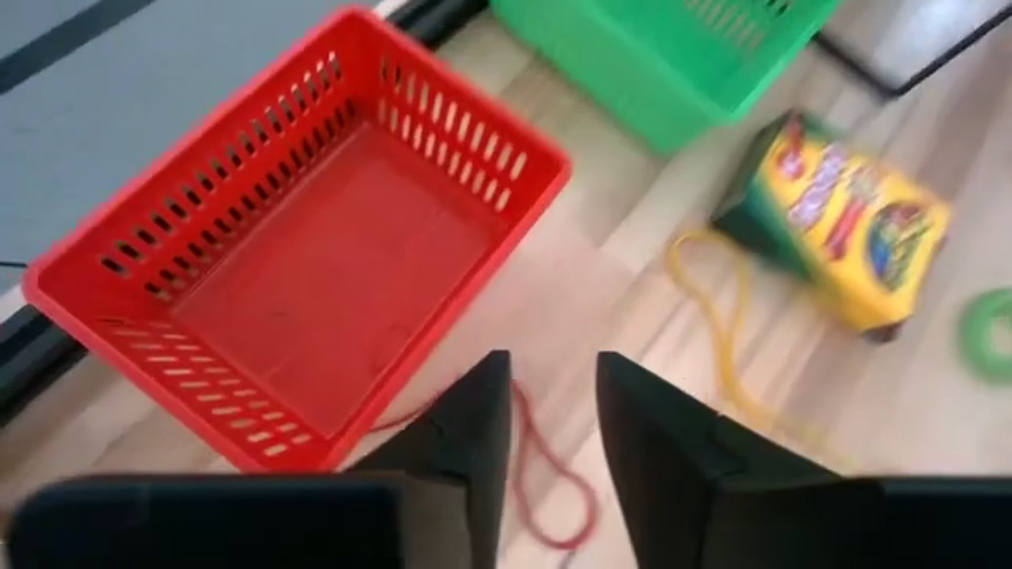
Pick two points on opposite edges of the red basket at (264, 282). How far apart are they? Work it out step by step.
True size ≈ 15.1 cm
Opposite edges: (157, 401), (432, 58)
Size in the image = √((432 − 157)² + (401 − 58)²) = 440 px
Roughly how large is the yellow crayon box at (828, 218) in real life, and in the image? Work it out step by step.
True size ≈ 10.1 cm
Opposite edges: (743, 163), (922, 280)
Size in the image = √((922 − 743)² + (280 − 163)²) = 214 px
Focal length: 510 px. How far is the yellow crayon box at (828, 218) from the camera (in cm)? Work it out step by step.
Depth = focal length × true size / size in the image = 510 × 10.1 / 214 = 24.1 cm
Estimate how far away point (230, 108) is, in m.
0.180
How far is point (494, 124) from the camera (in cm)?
20.2
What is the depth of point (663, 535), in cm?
7.2
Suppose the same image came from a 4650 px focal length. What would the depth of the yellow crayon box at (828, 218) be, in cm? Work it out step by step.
Depth = focal length × true size / size in the image = 4650 × 10.1 / 214 = 219.5 cm
